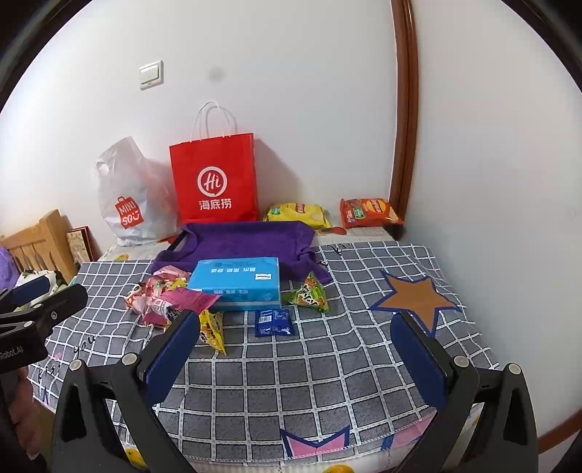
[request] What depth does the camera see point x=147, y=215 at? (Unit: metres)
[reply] About 0.530 m.
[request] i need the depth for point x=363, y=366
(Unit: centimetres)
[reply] About 25.9 cm.
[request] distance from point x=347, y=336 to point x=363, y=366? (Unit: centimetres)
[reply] About 6.1 cm.
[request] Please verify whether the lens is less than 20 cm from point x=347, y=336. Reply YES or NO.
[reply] NO.
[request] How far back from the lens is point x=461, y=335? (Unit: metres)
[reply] About 0.285 m.
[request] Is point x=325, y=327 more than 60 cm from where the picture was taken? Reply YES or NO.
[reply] NO.
